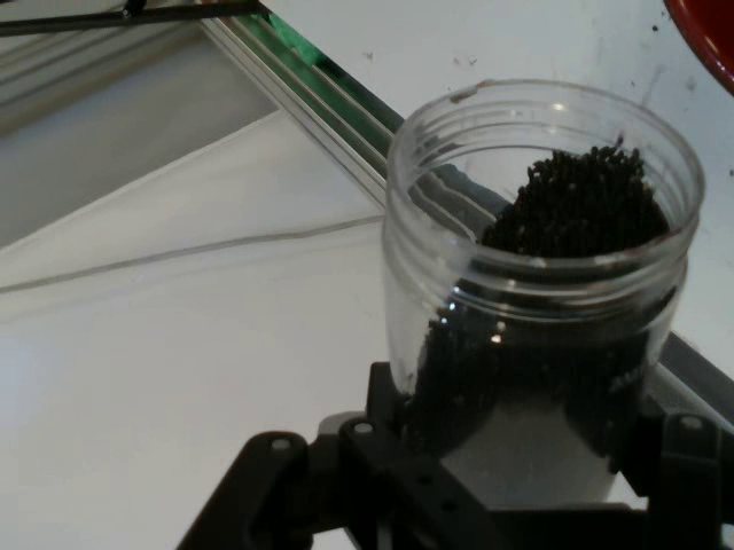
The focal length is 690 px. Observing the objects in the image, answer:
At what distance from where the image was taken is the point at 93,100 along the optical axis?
1056mm

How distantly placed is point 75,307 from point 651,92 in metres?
0.667

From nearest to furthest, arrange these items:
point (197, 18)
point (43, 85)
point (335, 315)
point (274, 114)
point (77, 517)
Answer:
point (77, 517) < point (335, 315) < point (197, 18) < point (274, 114) < point (43, 85)

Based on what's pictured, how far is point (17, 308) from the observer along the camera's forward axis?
0.802 meters

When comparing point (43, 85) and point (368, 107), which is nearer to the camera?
point (368, 107)

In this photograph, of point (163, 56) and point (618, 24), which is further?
point (163, 56)

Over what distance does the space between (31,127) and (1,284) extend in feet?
1.017

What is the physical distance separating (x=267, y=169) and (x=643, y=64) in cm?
62.8

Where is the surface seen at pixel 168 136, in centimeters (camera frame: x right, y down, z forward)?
(-27.8, -19.3, 97.4)

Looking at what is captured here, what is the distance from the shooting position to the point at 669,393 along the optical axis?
1.750ft

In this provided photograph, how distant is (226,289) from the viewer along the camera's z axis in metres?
0.782

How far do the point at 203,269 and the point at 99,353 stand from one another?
0.474ft

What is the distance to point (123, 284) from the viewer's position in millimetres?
808

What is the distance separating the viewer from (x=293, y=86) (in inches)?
35.01

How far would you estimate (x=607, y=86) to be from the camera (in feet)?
1.182

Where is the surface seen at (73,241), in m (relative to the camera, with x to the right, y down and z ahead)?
(-0.362, -0.042, 0.864)

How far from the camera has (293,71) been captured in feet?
2.977

